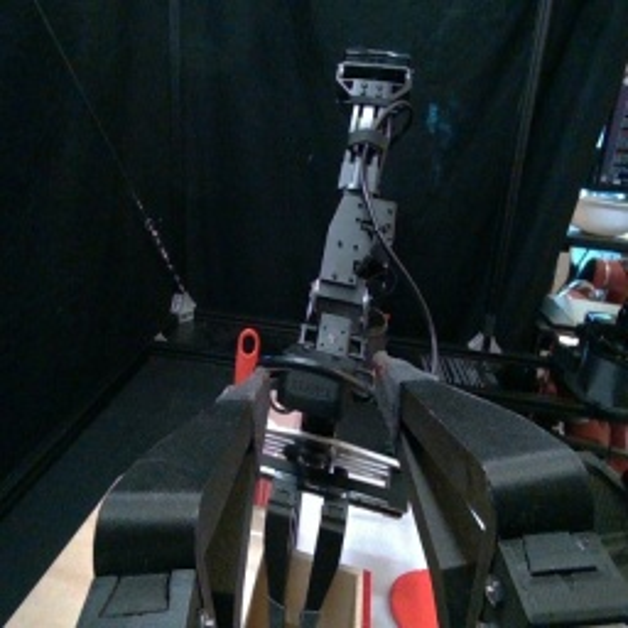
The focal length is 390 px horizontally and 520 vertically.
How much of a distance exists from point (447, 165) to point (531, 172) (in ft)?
0.564

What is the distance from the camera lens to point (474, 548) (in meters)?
0.101

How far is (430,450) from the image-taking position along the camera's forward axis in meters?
0.099

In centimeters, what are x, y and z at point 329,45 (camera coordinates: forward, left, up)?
(76.8, -3.2, 40.8)

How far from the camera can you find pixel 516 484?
7.2cm

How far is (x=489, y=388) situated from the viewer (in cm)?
71.6

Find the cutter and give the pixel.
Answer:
(334, 459)

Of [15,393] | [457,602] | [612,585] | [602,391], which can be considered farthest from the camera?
[602,391]

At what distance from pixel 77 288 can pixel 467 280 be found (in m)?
0.730

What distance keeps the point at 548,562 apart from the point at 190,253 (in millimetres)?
892

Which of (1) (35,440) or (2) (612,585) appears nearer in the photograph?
(2) (612,585)

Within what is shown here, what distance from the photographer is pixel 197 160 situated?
839 millimetres

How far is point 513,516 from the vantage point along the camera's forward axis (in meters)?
0.071

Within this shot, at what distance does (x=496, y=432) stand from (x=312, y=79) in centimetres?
80.0

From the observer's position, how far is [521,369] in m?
0.781

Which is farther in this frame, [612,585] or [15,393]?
[15,393]

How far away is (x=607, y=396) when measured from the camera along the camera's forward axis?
0.665 metres

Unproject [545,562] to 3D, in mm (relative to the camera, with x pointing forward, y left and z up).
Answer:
(68, -42, -33)
